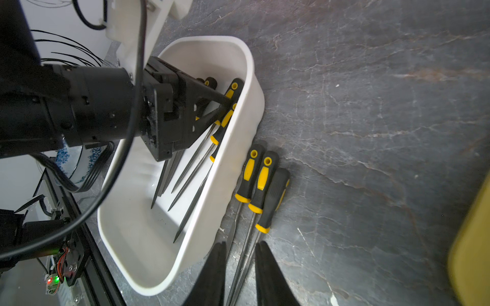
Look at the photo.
Question: How much left-right adjustment before the fingers are lined up with the white storage box at x=138, y=230?
Answer: left 13.7 cm

